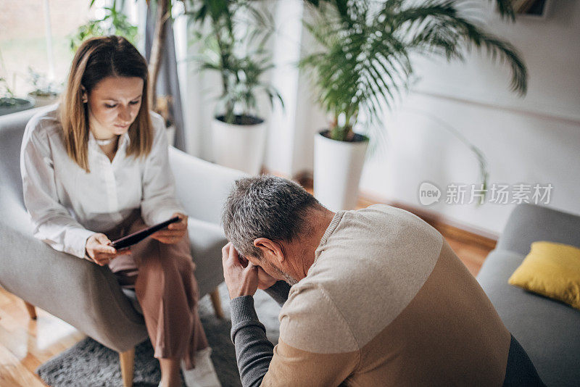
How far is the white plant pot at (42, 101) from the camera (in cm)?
204.7
